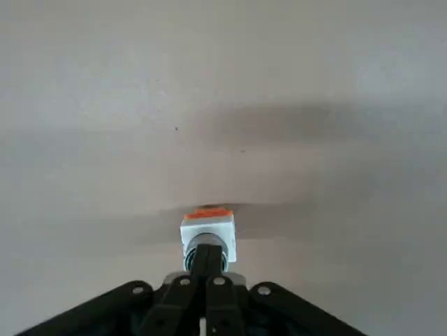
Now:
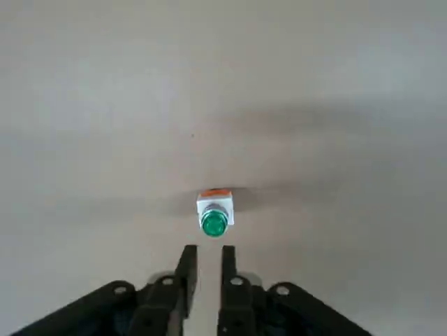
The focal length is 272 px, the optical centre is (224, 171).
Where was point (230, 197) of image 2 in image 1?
[230, 221]
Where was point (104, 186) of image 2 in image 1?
[52, 202]
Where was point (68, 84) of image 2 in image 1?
out of view
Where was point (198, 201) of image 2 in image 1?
[182, 228]
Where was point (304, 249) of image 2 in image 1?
[334, 289]
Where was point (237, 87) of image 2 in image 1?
[240, 58]
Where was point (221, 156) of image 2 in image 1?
[218, 159]
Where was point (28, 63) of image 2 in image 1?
out of view
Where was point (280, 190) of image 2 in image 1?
[301, 207]
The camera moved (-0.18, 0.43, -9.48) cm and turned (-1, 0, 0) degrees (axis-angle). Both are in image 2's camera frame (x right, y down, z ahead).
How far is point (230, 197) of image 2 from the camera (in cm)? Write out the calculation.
Same point in image 1: (230, 221)
Lens distortion: small
Without the rotation = (230, 221) rotated by (1, 0, 0) degrees = (230, 216)
Shift in y = 216 − 197 = 19 px
Pixels from centre = 216 − 171 = 45 px
Depth = (focal length × move down − pixels from centre × move ahead) ÷ shift = (272 × 0.43 − 45 × (-9.48)) ÷ 19 = (116.96 − (-426.6)) ÷ 19 = 543.56 ÷ 19 = 28.6 cm
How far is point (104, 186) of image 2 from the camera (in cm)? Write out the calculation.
Same point in image 1: (52, 202)
Lens distortion: small
Without the rotation = (52, 202) rotated by (1, 0, 0) degrees = (52, 197)
Shift in x = 52 − 104 = -52 px
Pixels from centre = 52 − 224 = -172 px
Depth = (focal length × move right − pixels from centre × move ahead) ÷ shift = (272 × (-0.18) − (-172) × (-9.48)) ÷ (-52) = (-48.96 − 1630.56) ÷ (-52) = -1679.52 ÷ (-52) = 32.3 cm
